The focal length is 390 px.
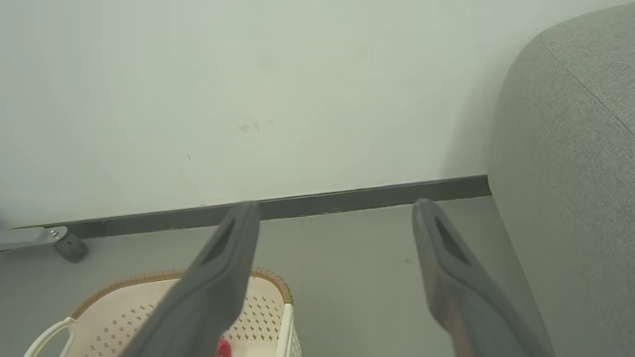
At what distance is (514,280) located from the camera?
52.4 centimetres

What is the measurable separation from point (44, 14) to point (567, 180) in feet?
2.266

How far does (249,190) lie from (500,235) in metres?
0.451

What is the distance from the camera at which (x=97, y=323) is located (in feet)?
1.684

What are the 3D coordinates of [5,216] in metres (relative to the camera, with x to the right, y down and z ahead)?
(-0.673, 0.082, 0.860)

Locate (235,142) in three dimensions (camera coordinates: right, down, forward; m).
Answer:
(-0.137, -0.061, 0.670)

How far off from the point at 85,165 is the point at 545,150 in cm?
75.3

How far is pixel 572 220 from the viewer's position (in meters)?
0.297

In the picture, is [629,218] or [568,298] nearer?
[629,218]

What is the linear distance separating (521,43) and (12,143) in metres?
0.863

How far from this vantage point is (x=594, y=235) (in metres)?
0.267

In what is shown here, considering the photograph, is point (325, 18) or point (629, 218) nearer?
point (629, 218)

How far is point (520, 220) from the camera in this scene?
0.417 meters

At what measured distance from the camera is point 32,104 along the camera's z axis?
26.42 inches

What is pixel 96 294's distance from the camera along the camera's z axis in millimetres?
509

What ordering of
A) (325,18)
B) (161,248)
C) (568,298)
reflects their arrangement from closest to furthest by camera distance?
(568,298)
(325,18)
(161,248)

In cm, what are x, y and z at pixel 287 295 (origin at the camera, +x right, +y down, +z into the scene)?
(-3.4, 13.4, 43.5)

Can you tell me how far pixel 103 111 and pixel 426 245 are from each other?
2.286ft

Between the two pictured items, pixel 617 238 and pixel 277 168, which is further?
pixel 277 168

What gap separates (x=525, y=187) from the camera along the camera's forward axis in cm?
39.5

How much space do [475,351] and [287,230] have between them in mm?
680

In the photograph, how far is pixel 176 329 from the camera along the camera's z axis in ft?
0.231

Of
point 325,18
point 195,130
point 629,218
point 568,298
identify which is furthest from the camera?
point 195,130
